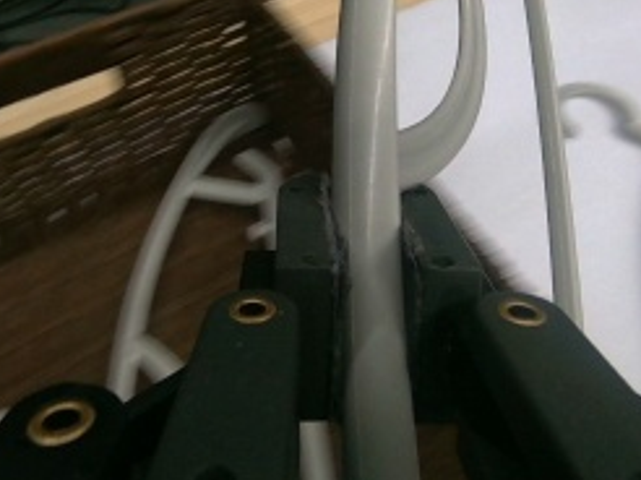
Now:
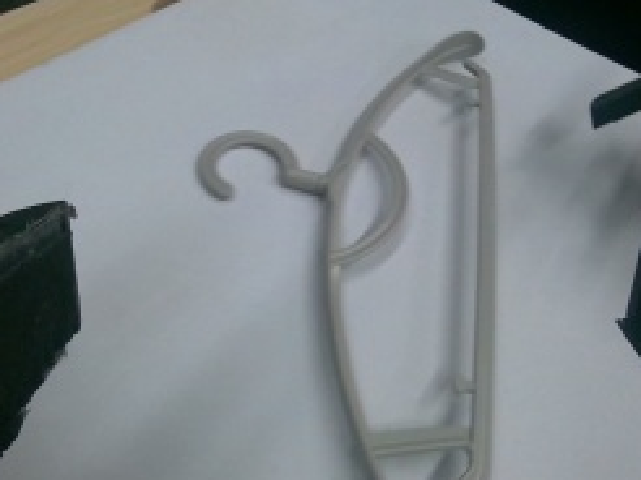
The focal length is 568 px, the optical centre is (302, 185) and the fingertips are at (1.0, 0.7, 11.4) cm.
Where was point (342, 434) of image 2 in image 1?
out of view
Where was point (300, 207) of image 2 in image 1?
[639, 155]
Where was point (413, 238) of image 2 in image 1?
out of view
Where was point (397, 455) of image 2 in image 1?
out of view
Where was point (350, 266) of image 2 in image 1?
out of view
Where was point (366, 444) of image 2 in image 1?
out of view
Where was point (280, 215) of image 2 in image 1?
[619, 159]
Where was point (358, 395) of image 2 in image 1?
out of view
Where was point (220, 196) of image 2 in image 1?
[565, 134]
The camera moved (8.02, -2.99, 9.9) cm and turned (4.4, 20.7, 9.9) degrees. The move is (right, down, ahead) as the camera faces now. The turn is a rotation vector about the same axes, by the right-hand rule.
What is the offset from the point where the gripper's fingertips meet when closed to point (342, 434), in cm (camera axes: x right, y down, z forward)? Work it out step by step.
Match in image 1: out of view, so can't triangulate
Depth by eye ≈ 27.5 cm
Right of the camera = (x - centre x) · depth / focal length = (342 - 302) · 27.5 / 568 = 1.9 cm
Down from the camera = (y - centre y) · depth / focal length = (434 - 185) · 27.5 / 568 = 12.1 cm
Offset = (right, down, depth) - fingertips = (1.9, 12.1, 27.5) - (1.0, 0.7, 11.4) = (0.9, 11.4, 16.1) cm
Is that point where the fingertips would close? no
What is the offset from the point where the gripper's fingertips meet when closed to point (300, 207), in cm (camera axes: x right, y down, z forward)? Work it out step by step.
Match in image 1: (639, 155)
Lens distortion: small
With the camera's turn undone = (639, 155) rotated by (-4.4, -20.7, -9.9) degrees = (397, 166)
Disparity in x = 397 - 300 = 97 px
Pixels from centre = 397 - 302 = 95 px
Depth = (focal length · move right - pixels from centre · move ahead) / disparity = (568 · 8.02 - 95 · 9.9) / 97 = (4555.36 - 940.5) / 97 = 3614.86 / 97 = 37.3 cm
Right of the camera = (x - centre x) · depth / focal length = (300 - 302) · 37.3 / 568 = -0.1 cm
Down from the camera = (y - centre y) · depth / focal length = (207 - 185) · 37.3 / 568 = 1.4 cm
Offset = (right, down, depth) - fingertips = (-0.1, 1.4, 37.3) - (1.0, 0.7, 11.4) = (-1.1, 0.7, 25.9) cm
Is that point where the fingertips would close? no
